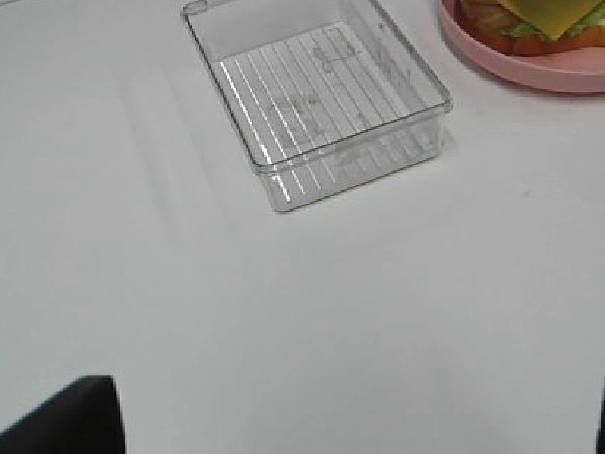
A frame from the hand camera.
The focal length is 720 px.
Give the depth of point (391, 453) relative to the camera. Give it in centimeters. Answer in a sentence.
The camera sees point (391, 453) at a depth of 36.1 cm.
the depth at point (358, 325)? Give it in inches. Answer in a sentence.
Point (358, 325) appears at a camera distance of 16.1 in.
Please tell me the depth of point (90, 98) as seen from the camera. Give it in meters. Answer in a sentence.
Relative to the camera, point (90, 98) sits at a depth of 0.568 m.
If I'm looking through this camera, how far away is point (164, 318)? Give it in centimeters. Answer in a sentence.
Point (164, 318) appears at a camera distance of 43.2 cm.
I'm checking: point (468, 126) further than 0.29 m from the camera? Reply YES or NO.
YES
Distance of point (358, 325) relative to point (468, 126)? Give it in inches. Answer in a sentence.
Going straight from point (468, 126) to point (358, 325) covers 6.9 in.
